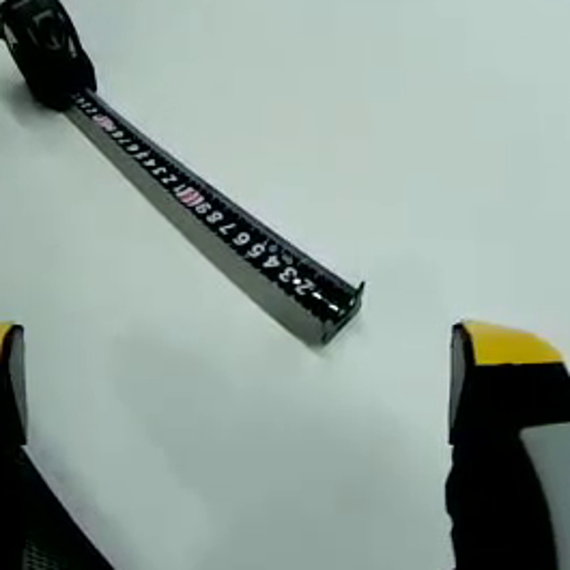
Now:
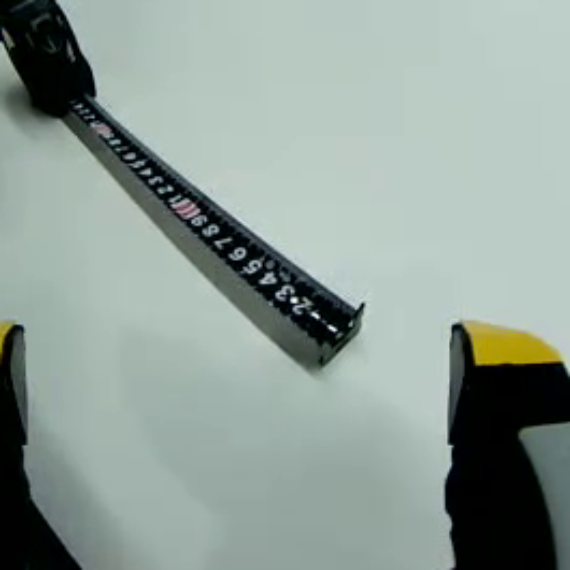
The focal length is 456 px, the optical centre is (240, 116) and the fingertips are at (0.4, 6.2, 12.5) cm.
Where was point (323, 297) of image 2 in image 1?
[325, 278]
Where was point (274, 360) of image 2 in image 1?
[276, 340]
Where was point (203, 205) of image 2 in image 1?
[206, 193]
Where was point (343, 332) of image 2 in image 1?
[344, 310]
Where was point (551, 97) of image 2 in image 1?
[543, 91]
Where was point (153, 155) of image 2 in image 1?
[156, 147]
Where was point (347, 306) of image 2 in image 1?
[347, 285]
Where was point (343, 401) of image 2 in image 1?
[343, 381]
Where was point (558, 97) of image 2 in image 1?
[549, 91]
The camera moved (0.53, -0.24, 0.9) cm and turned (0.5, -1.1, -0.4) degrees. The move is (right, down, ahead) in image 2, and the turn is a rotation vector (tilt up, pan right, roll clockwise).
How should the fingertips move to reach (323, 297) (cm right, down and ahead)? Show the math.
Same point in image 1: (325, 278)
Lens distortion: too large to triangulate
Estimated depth: about 17.2 cm
Right of the camera: about 3.4 cm
Down from the camera: about 7.3 cm
Offset = (right, down, depth) - fingertips = (3.4, 7.3, 17.2) - (0.4, 6.2, 12.5) = (3.0, 1.1, 4.7) cm
If I closed now, would that point be between the fingertips? no
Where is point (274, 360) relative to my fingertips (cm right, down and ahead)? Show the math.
Same point in image 1: (276, 340)
Lens distortion: too large to triangulate
Estimated depth: about 16.7 cm
Right of the camera: about 1.4 cm
Down from the camera: about 10.0 cm
Offset = (right, down, depth) - fingertips = (1.4, 10.0, 16.7) - (0.4, 6.2, 12.5) = (1.0, 3.8, 4.2) cm
If I closed now, would that point be between the fingertips? no
